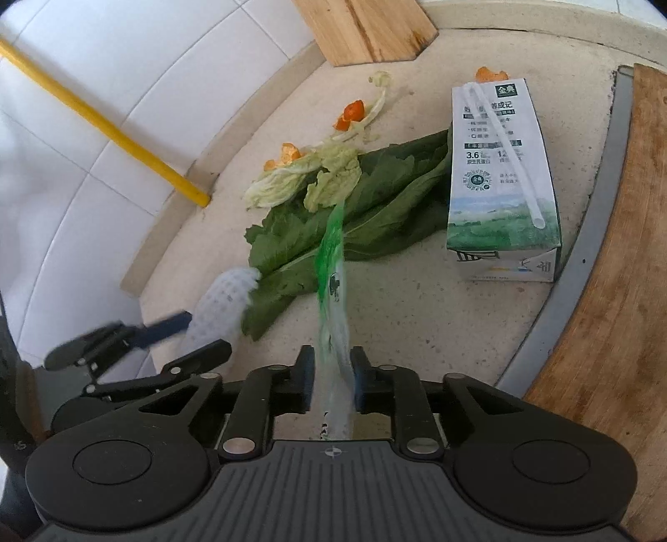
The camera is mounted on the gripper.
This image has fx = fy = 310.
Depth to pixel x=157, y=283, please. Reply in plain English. Relative to the camera, pixel x=157, y=283 sits at a depth of 0.384 m.
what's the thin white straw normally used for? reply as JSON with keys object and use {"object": "straw", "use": "sipping a drink"}
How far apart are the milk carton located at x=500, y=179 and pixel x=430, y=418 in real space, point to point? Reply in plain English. A string stretched from the milk carton located at x=500, y=179 to pixel x=430, y=418 would measure 0.116 m.
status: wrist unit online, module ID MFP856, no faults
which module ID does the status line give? MFP856
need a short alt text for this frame Gripper holding a plastic wrapper over food scraps
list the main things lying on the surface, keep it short leafy greens, drink carton, plastic wrapper, orange scraps, wooden boards
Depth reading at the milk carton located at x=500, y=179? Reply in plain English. The camera sees the milk carton located at x=500, y=179 at a depth of 0.127 m.
